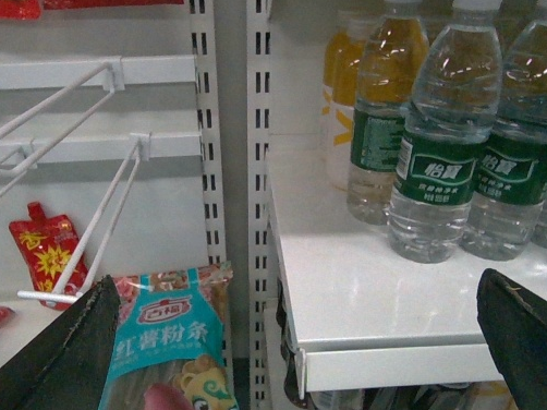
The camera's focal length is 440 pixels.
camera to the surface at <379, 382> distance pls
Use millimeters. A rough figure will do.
323 mm.

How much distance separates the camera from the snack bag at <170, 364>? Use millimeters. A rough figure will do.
526 mm.

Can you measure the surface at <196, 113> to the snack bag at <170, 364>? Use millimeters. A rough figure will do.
317 mm.

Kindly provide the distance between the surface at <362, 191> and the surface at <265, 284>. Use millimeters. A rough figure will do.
347 mm.

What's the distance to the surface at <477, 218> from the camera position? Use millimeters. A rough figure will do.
389 mm.

